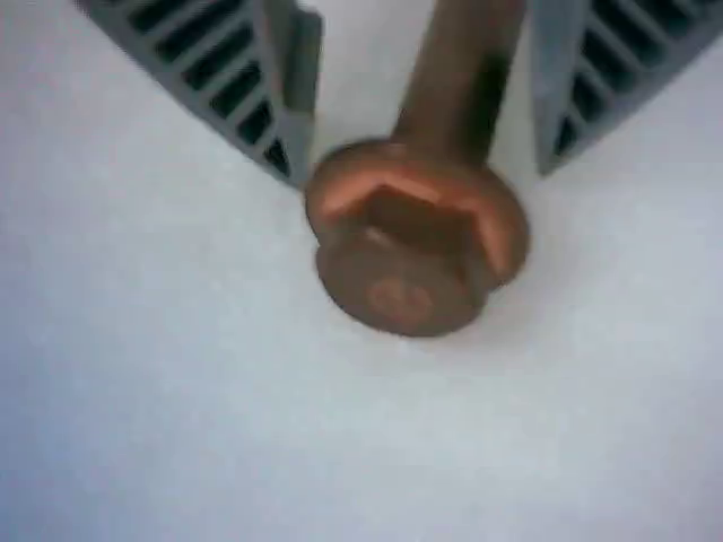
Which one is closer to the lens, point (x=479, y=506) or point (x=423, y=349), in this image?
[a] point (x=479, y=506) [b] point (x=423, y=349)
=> b
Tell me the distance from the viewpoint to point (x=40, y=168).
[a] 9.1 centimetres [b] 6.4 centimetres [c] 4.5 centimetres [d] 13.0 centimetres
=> d
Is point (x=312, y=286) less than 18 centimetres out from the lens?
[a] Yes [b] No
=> a
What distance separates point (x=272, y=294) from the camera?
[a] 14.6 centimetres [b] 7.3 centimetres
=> a
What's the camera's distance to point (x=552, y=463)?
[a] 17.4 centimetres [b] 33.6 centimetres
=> a
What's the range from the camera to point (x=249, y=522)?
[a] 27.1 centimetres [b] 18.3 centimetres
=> b
